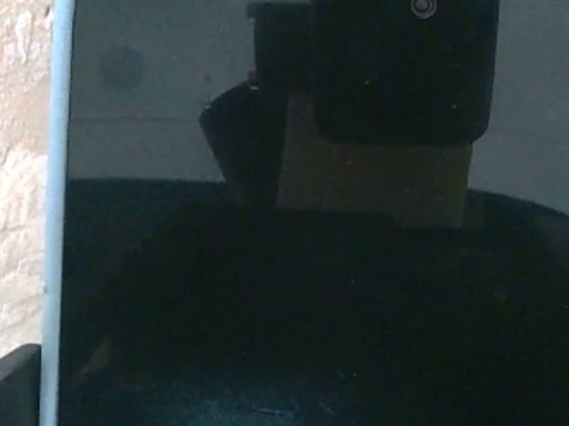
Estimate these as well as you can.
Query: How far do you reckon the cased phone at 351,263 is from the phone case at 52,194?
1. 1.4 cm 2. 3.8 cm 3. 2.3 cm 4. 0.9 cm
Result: 2.
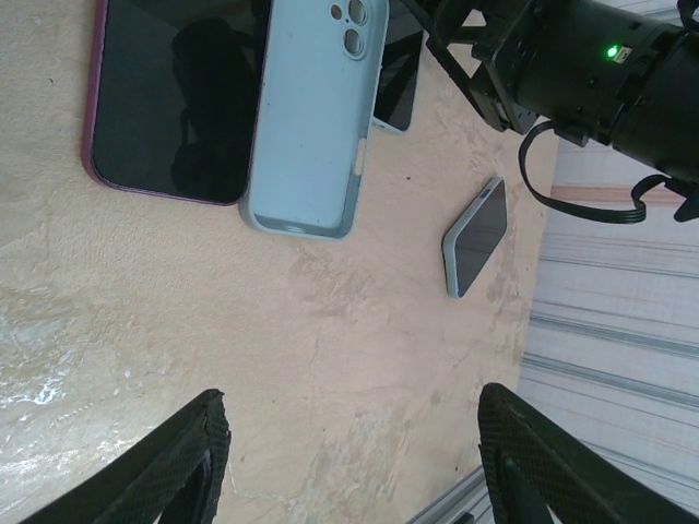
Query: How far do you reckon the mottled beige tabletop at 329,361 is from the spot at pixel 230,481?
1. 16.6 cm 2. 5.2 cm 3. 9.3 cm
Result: 3.
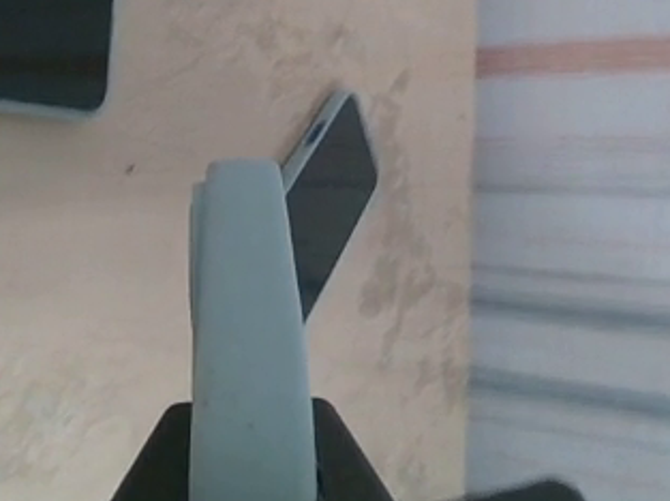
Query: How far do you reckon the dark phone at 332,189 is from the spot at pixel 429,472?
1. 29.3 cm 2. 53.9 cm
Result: 1.
